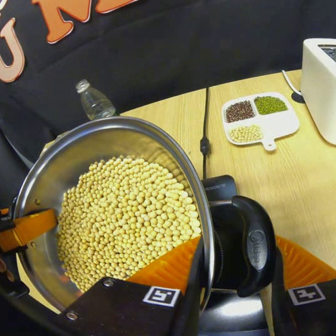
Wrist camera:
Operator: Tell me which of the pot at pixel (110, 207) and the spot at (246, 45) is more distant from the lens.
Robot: The spot at (246, 45).
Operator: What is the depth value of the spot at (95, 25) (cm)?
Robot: About 39.0 cm.
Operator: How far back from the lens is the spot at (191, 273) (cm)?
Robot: About 9.7 cm.
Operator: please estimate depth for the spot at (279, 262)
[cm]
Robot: About 9.1 cm.
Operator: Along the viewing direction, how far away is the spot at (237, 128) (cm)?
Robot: About 38.2 cm.
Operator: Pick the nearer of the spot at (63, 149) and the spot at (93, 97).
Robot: The spot at (63, 149).
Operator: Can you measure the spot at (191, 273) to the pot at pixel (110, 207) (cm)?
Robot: About 15.8 cm.
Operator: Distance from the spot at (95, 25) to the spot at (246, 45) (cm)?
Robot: About 43.0 cm.
